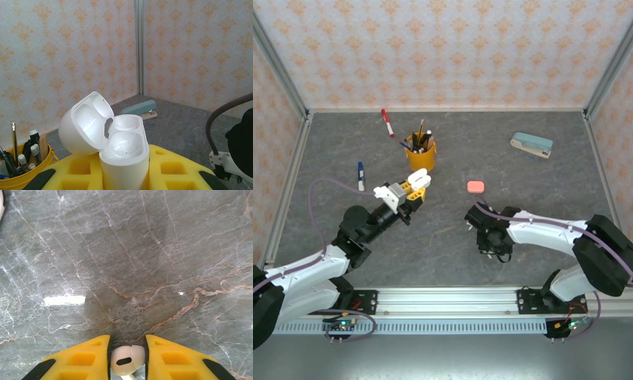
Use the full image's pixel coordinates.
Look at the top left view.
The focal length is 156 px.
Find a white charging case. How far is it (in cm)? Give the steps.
Location: (125, 156)
Edges: (75, 104), (146, 177)
Size in pixels = √((146 − 75)² + (177 − 104)²) = 102 px
True size ≈ 4.3 cm
Depth = focal length × true size ÷ size in pixels = 156 × 4.3 ÷ 102 = 6.6 cm
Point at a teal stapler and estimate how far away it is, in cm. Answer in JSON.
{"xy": [139, 109], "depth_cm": 59.8}
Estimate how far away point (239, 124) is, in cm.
17.4
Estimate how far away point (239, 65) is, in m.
0.595
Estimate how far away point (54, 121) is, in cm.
61.4
